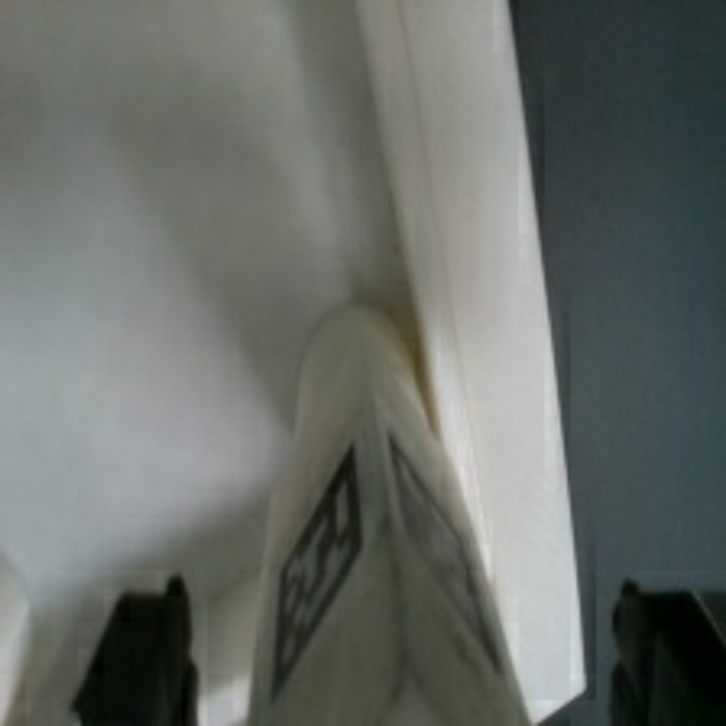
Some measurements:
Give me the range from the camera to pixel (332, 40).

12.3 cm.

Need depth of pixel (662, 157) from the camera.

14.1 cm.

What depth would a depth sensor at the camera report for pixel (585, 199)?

14.1 cm.

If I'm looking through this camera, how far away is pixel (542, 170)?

13.8 cm.

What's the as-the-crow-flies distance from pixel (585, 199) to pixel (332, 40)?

7.3 cm.

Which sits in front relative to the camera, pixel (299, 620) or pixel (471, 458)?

Pixel (299, 620).

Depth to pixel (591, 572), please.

16.5 cm.

